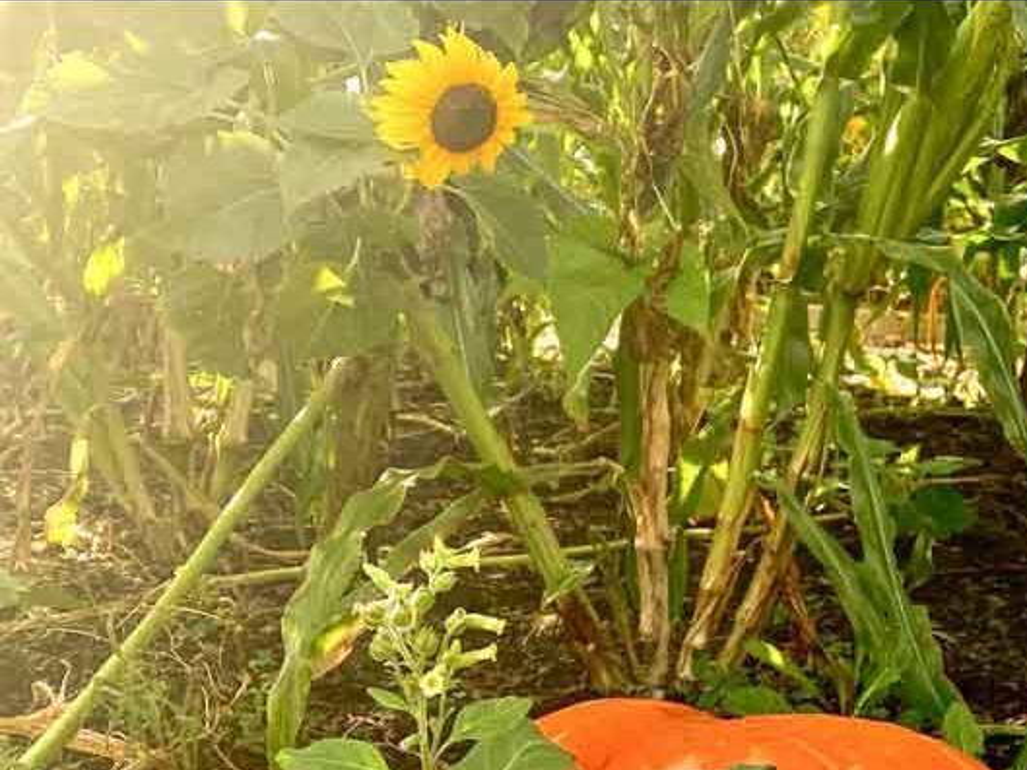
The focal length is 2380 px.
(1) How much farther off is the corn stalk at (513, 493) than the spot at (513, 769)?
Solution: 43 cm
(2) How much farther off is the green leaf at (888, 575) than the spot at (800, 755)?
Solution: 30 cm
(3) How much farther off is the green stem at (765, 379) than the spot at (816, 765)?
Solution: 33 cm
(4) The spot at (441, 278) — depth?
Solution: 200 cm
